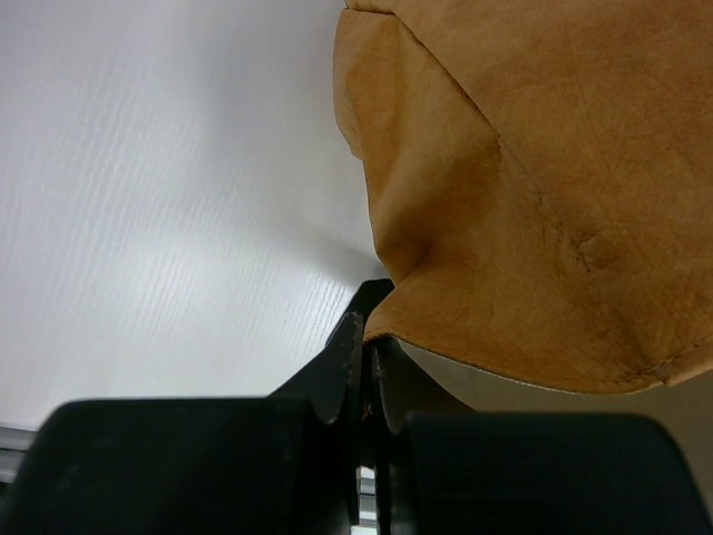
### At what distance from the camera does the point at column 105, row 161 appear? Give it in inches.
10.9 inches

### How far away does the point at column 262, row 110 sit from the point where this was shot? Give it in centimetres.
29.0 centimetres

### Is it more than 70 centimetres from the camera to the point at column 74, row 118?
no

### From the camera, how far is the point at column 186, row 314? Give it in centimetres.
32.1 centimetres

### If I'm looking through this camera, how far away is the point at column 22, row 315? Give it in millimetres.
294 millimetres

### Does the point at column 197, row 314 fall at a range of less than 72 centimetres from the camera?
yes

